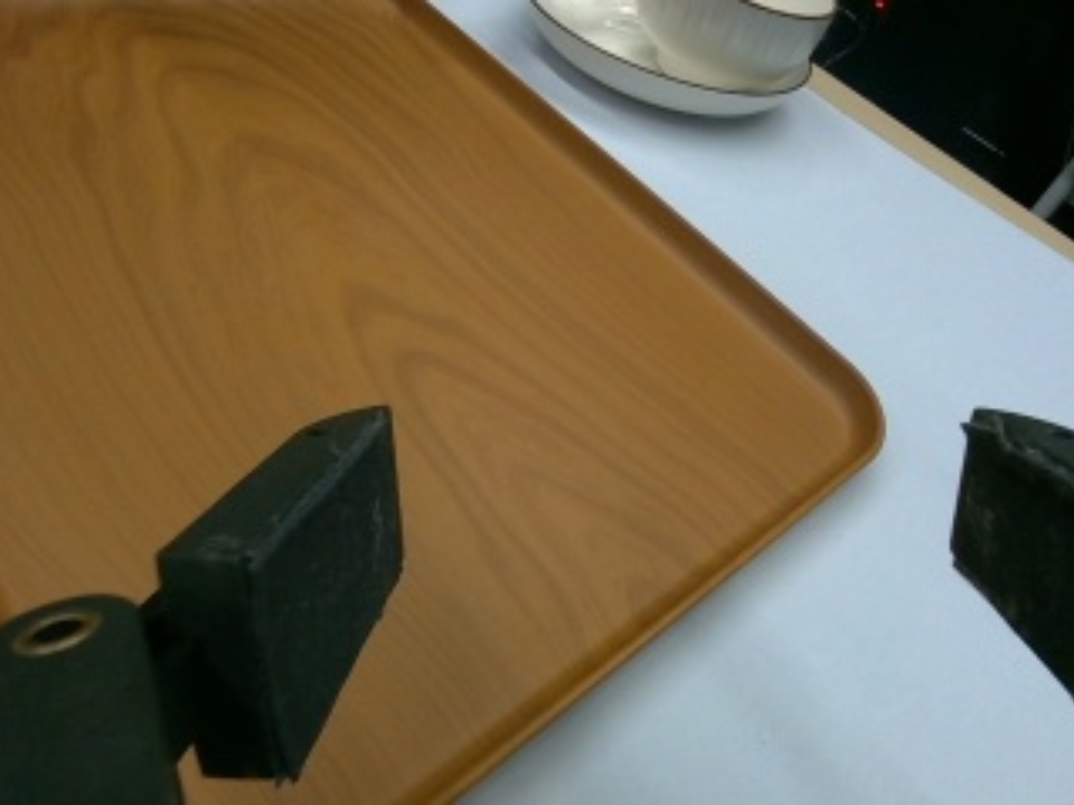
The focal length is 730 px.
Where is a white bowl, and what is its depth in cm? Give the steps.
Position in the image: (733, 41)
Edges: (656, 43), (817, 43)
Size in pixels = 817 - 656 = 161 px
Physical size ≈ 8.7 cm
Distance = focal length * physical size / size in pixels = 730 * 8.7 / 161 = 39.4 cm
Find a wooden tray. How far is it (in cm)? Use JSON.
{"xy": [263, 223], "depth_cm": 26.3}
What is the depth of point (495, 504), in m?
0.212
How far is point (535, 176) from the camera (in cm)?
33.1
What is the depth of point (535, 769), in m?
0.171
